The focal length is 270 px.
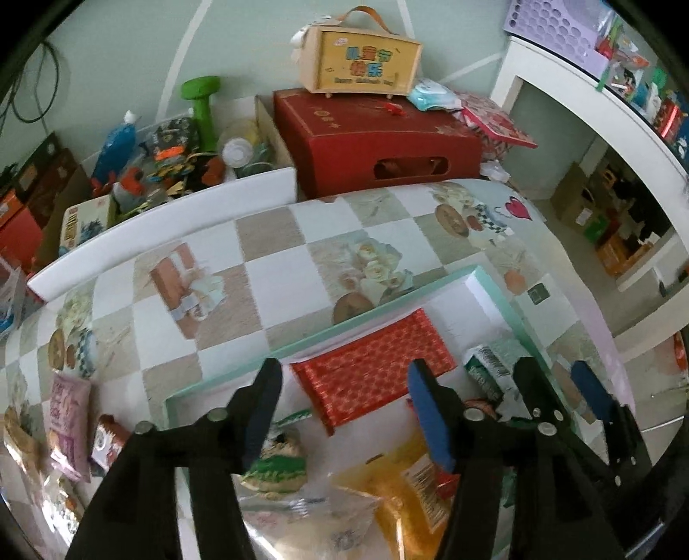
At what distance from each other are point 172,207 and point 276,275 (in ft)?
0.46

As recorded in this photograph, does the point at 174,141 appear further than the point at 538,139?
No

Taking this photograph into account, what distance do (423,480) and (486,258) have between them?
0.777ft

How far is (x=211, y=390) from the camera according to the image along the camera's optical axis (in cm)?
16.7

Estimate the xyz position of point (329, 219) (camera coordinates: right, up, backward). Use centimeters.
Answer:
(-1.4, 7.9, -26.4)

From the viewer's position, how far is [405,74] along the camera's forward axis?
1.169 ft

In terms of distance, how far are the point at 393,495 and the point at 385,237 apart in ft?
0.74

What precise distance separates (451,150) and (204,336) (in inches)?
17.51

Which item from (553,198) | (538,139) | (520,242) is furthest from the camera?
(553,198)

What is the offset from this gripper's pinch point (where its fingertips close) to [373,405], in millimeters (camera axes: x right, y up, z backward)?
(22, -43, -47)

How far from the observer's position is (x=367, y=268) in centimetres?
24.3

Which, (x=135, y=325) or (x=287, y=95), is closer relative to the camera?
(x=135, y=325)

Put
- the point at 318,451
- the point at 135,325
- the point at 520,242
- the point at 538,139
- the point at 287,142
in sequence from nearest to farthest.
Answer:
the point at 318,451 < the point at 135,325 < the point at 520,242 < the point at 287,142 < the point at 538,139

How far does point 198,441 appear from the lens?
0.06 m

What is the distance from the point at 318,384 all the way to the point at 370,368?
0.132 ft

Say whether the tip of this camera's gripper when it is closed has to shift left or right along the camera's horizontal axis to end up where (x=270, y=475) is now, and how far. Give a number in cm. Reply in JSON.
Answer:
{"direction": "left", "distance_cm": 4.6}

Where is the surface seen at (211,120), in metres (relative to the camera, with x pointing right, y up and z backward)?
(-0.241, 0.320, -0.360)

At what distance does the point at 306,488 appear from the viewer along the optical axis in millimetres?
137

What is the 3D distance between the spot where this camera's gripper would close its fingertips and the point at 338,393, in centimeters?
5.9

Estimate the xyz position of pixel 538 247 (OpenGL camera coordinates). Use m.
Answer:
(0.272, 0.068, -0.290)

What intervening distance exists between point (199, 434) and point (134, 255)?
0.27 meters

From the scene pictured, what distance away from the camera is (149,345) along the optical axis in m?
0.18

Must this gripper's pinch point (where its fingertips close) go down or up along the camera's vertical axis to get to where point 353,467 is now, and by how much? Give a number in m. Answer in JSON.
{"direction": "down", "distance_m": 0.071}

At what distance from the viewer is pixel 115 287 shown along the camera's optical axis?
7.79 inches

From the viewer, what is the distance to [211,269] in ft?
0.73

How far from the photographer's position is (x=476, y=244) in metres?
0.27
